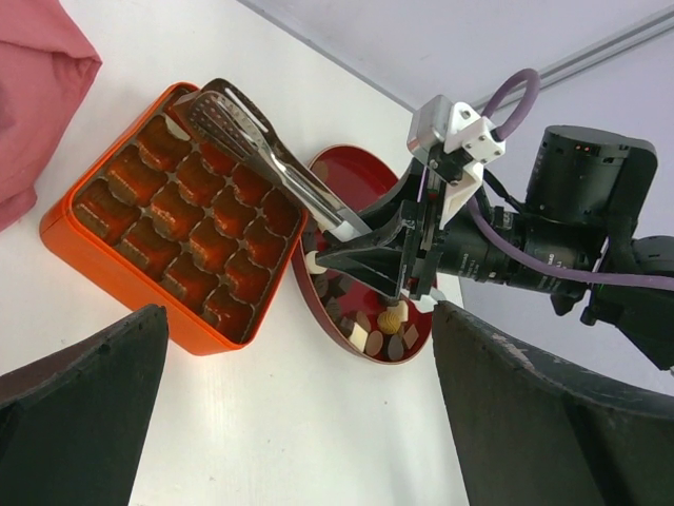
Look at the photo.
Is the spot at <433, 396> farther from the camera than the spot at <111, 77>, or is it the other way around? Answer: The spot at <433, 396>
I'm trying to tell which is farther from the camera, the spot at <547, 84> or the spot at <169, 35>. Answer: The spot at <547, 84>
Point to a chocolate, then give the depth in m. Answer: <392, 316>, 0.604 meters
